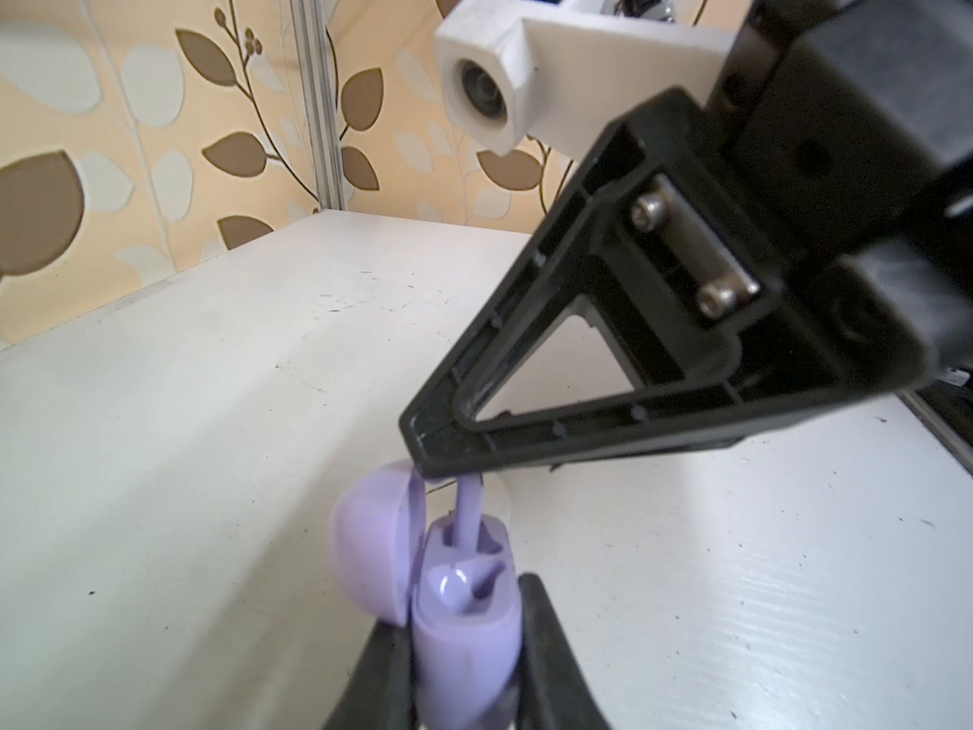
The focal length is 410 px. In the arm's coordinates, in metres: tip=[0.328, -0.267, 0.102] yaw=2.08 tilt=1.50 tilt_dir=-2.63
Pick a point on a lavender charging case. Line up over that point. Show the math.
Lavender charging case: at (439, 581)
Spot straight below the gripper: (465, 599)
Error right in the image ≈ -0.005 m
Error up in the image ≈ -0.006 m (measured in the arm's xy plane; from this camera angle, the point appears above the landing spot)
Image right, in the arm's axes = (cos(yaw), sin(yaw)) = (cos(2.08), sin(2.08)) = (-0.487, 0.873)
Image up, in the arm's axes = (-sin(yaw), cos(yaw)) = (-0.873, -0.487)
Move = error right × image right + error up × image up = -0.005 × (-0.487, 0.873) + (-0.006) × (-0.873, -0.487) = (0.008, -0.001) m
Goal = tip + move = (0.328, -0.267) + (0.008, -0.001) = (0.336, -0.268) m
Distance to move = √(0.008² + (-0.001)²) = 0.008 m
Lined up already (within 0.02 m)? 0.008 < 0.02, so yes
